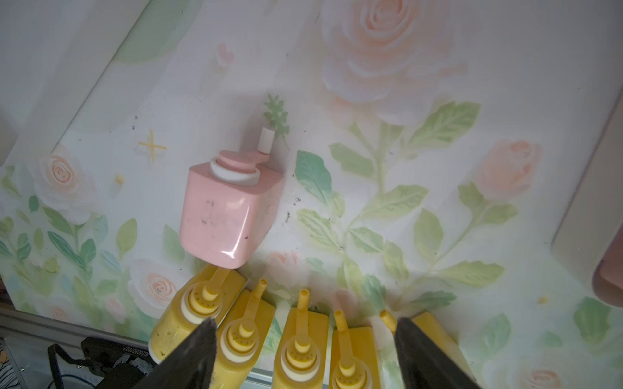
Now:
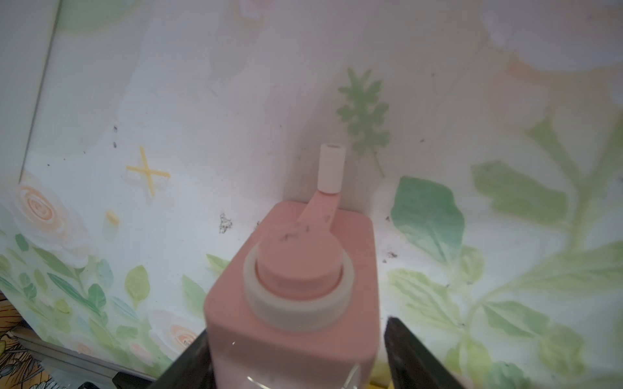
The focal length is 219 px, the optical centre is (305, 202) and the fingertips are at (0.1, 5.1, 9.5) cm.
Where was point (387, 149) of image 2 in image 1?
[289, 135]
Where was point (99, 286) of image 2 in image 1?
[93, 240]
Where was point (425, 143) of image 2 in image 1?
[306, 132]
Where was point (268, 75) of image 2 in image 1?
[229, 93]
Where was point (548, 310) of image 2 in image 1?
[381, 231]
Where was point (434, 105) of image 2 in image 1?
[308, 113]
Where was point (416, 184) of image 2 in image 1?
[305, 154]
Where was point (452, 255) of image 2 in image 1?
[328, 198]
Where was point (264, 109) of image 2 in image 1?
[226, 110]
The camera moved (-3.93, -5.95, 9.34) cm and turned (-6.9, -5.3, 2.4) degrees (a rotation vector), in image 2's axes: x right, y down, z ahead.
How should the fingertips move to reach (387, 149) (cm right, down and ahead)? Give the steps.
Match in image 1: (289, 135)
Lens distortion: small
With the camera's turn undone = (289, 135) rotated by (6.9, 5.3, -2.4) degrees = (306, 106)
Disparity in x = 306 - 387 = -81 px
Pixels from centre = 306 - 305 = 1 px
Depth = (focal length × move right - pixels from centre × move ahead) / disparity = (219 × (-3.93) - 1 × 9.34) / (-81) = (-860.67 - 9.34) / (-81) = -870.01 / (-81) = 10.7 cm
Right of the camera ≈ 4.0 cm
Down from the camera ≈ -2.4 cm
Offset = (right, down, depth) - fingertips = (4.0, -2.4, 10.7) - (0.1, 5.1, 9.5) = (3.9, -7.5, 1.2) cm
Is that point where the fingertips would close? no
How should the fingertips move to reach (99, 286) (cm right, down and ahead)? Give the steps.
Match in image 1: (93, 240)
Lens distortion: small
With the camera's turn undone = (93, 240) rotated by (6.9, 5.3, -2.4) degrees = (133, 219)
Disparity in y = 219 - 286 = -67 px
Pixels from centre = 219 - 202 = 17 px
Depth = (focal length × move down - pixels from centre × move ahead) / disparity = (219 × (-5.95) - 17 × 9.34) / (-67) = (-1303.05 - 158.78) / (-67) = -1461.83 / (-67) = 21.8 cm
Right of the camera ≈ -20.7 cm
Down from the camera ≈ 7.7 cm
Offset = (right, down, depth) - fingertips = (-20.7, 7.7, 21.8) - (0.1, 5.1, 9.5) = (-20.8, 2.6, 12.3) cm
Is that point where the fingertips would close? no
